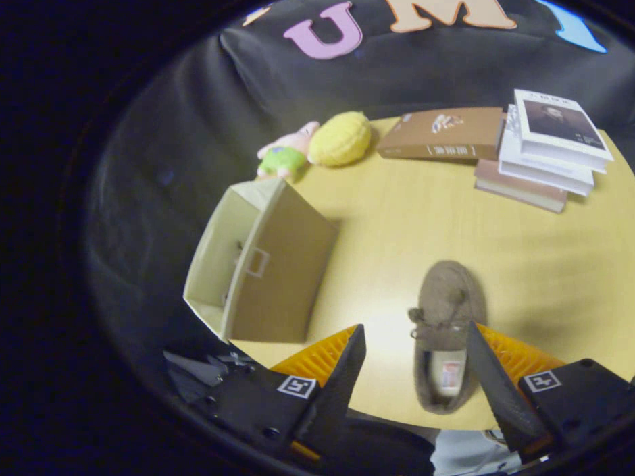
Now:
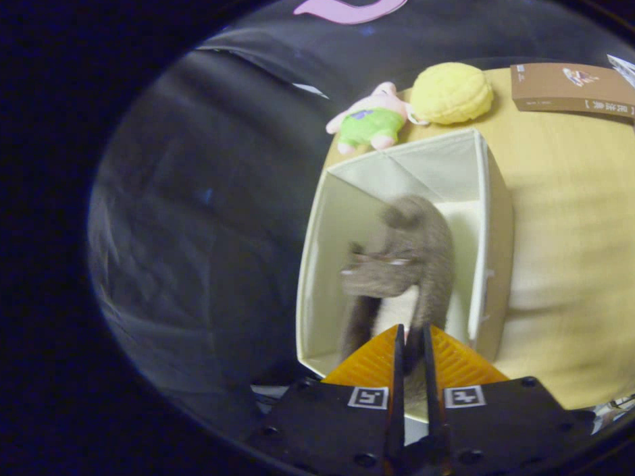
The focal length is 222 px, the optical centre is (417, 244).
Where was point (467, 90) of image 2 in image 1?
[339, 140]
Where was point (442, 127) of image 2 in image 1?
[326, 168]
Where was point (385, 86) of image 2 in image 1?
[310, 125]
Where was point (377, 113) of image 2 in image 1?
[285, 150]
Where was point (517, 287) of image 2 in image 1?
[317, 287]
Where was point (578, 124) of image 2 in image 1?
[422, 169]
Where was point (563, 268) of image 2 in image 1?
[350, 279]
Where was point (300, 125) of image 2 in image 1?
[250, 141]
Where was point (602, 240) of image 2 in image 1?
[389, 262]
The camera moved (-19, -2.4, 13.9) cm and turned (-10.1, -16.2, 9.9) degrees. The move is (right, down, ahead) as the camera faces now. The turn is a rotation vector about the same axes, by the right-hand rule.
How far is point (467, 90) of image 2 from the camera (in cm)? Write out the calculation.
Same point in image 1: (339, 140)
Lens distortion: too large to triangulate
Depth ~ 27.8 cm
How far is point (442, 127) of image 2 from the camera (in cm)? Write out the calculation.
Same point in image 1: (326, 168)
Lens distortion: too large to triangulate
Depth ~ 39.4 cm
